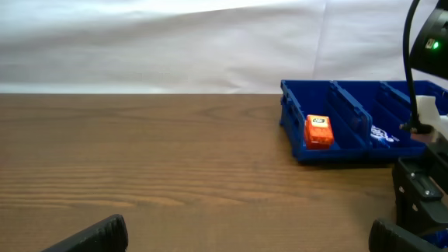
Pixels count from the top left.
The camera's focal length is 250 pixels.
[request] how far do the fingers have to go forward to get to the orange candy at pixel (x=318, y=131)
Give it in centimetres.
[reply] 28.5 cm.
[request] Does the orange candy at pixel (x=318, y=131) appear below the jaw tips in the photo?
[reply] No.
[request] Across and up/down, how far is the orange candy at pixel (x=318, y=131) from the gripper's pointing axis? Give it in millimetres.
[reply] Right: 97 mm, down: 87 mm.
